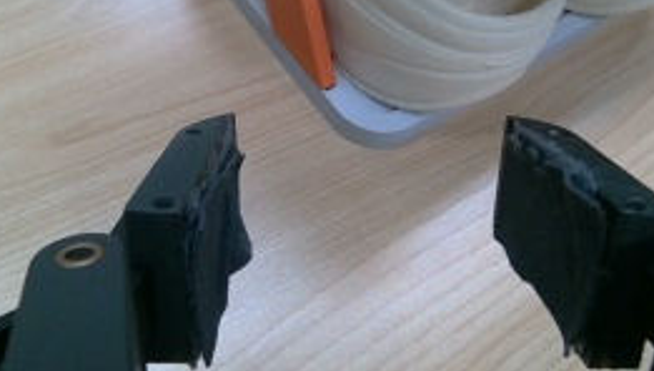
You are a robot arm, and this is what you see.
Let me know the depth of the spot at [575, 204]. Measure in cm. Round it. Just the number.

8

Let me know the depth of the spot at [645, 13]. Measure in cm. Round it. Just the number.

28

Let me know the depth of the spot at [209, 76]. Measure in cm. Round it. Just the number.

23

